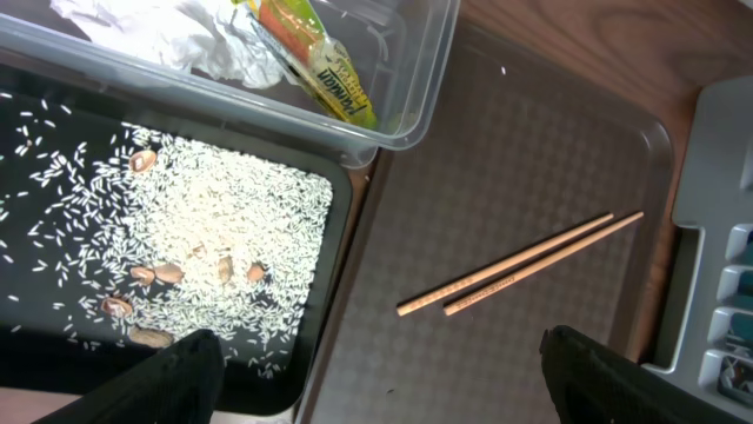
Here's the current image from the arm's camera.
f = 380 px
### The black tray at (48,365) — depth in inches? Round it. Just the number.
10

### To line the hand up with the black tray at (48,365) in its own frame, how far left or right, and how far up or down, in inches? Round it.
9 left, 5 down

